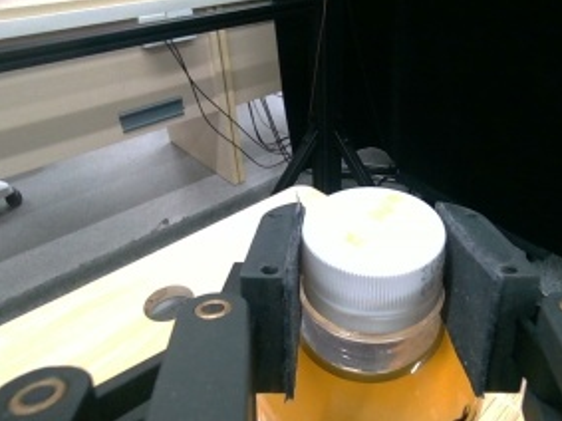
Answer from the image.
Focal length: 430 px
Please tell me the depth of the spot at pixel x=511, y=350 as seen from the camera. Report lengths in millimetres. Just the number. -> 70
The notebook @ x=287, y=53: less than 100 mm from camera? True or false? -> not found
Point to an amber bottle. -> x=370, y=394
